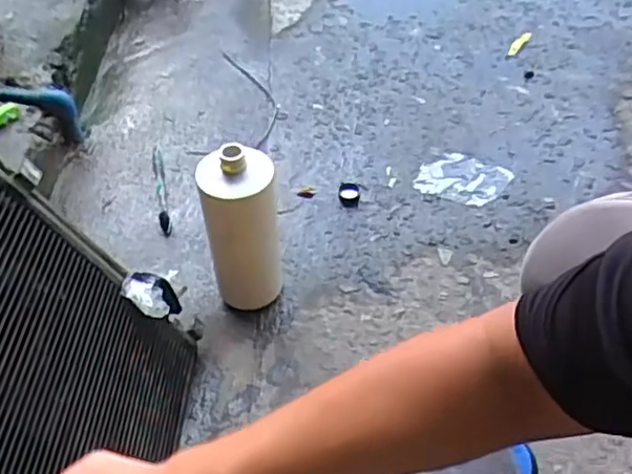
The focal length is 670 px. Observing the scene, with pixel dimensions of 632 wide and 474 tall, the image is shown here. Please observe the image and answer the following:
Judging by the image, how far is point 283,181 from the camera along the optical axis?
94.3 cm

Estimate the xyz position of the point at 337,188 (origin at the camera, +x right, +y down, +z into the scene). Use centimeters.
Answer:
(3.0, -6.9, 93.4)

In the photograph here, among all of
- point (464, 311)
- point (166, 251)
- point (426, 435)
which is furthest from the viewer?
point (166, 251)

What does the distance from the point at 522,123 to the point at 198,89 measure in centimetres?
51.7

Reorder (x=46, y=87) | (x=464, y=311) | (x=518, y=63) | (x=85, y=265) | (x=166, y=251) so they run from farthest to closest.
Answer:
1. (x=518, y=63)
2. (x=46, y=87)
3. (x=166, y=251)
4. (x=464, y=311)
5. (x=85, y=265)

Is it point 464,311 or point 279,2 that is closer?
point 464,311

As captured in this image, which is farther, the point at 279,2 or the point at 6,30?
the point at 279,2

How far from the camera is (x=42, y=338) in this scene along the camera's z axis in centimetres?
56.5

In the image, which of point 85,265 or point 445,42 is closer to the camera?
point 85,265

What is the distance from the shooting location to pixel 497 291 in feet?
2.65

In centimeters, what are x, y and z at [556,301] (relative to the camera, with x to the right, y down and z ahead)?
(11.0, 3.0, 30.5)

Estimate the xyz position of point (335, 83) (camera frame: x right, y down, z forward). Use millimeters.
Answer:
(32, -255, 1104)

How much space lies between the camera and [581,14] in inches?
47.03

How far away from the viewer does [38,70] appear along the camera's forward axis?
1.00 m

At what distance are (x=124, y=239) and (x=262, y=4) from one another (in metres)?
0.59

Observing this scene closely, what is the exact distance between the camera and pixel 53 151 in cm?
97.0

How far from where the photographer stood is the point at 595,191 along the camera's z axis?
90.7 centimetres

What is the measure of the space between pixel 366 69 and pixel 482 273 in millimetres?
451

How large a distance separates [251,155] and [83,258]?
19.2cm

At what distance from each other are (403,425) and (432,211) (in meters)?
0.58

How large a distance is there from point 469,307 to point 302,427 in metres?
0.47

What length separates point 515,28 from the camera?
1.16m

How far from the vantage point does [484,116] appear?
3.337 ft
